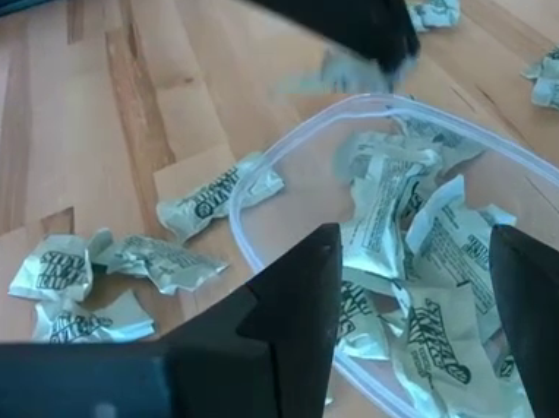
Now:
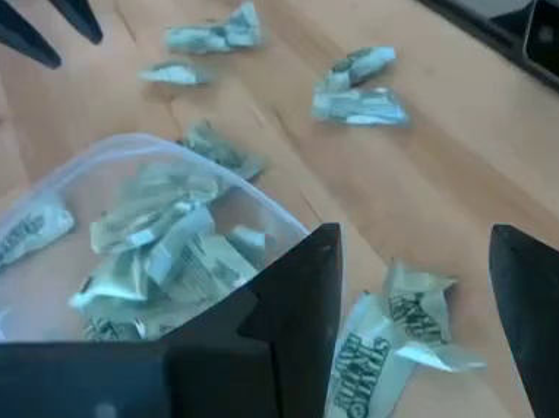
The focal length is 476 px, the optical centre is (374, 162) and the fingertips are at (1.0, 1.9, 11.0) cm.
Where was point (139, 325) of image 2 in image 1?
[402, 295]
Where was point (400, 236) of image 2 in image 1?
out of view
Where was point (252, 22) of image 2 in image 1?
[451, 3]
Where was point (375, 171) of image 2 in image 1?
out of view
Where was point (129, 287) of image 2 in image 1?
[383, 254]
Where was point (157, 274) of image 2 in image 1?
[414, 245]
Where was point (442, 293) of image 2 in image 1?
out of view
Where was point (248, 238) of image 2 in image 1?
[498, 218]
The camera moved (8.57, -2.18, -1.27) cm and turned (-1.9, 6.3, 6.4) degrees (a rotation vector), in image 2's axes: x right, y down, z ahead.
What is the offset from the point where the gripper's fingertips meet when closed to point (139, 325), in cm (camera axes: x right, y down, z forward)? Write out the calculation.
Match in image 1: (402, 295)
Lens distortion: small
With the camera's turn undone = (402, 295) rotated by (1.9, -6.3, -6.4) degrees = (363, 277)
Shift in x = 363 − 139 = 224 px
Pixels from centre = 363 − 374 = -11 px
Depth = (focal length × move right − pixels from centre × move ahead) ÷ shift = (476 × 8.57 − (-11) × (-1.27)) ÷ 224 = (4079.32 − 13.97) ÷ 224 = 4065.35 ÷ 224 = 18.1 cm
Right of the camera = (x − centre x) × depth ÷ focal length = (139 − 374) × 18.1 ÷ 476 = -8.9 cm
Down from the camera = (y − centre y) × depth ÷ focal length = (325 − 162) × 18.1 ÷ 476 = 6.2 cm
Offset = (right, down, depth) − fingertips = (-8.9, 6.2, 18.1) − (1.0, 1.9, 11.0) = (-9.9, 4.3, 7.1) cm
Between the fingers? no
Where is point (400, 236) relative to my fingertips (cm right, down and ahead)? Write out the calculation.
Match in image 1: out of view, so can't triangulate
Estimated depth ≈ 22.0 cm
Right of the camera = (x − centre x) × depth ÷ focal length = (400 − 374) × 22.0 ÷ 476 = 1.2 cm
Down from the camera = (y − centre y) × depth ÷ focal length = (236 − 162) × 22.0 ÷ 476 = 3.4 cm
Offset = (right, down, depth) − fingertips = (1.2, 3.4, 22.0) − (1.0, 1.9, 11.0) = (0.2, 1.5, 11.0) cm
Between the fingers? no
